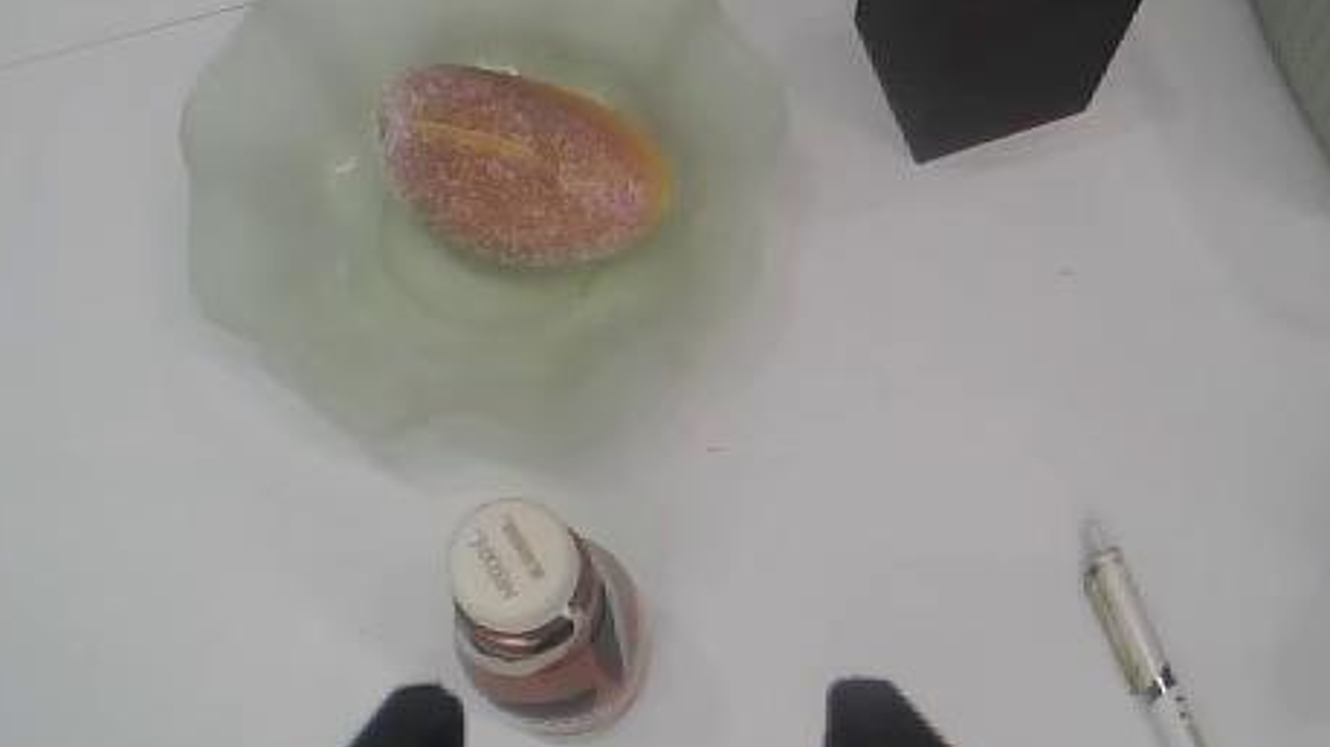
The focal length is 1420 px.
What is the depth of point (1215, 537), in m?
0.505
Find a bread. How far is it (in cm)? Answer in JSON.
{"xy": [514, 166], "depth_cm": 49.8}
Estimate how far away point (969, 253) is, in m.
0.545
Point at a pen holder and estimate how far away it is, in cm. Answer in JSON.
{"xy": [977, 68], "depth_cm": 49.7}
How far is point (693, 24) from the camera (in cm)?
53.2
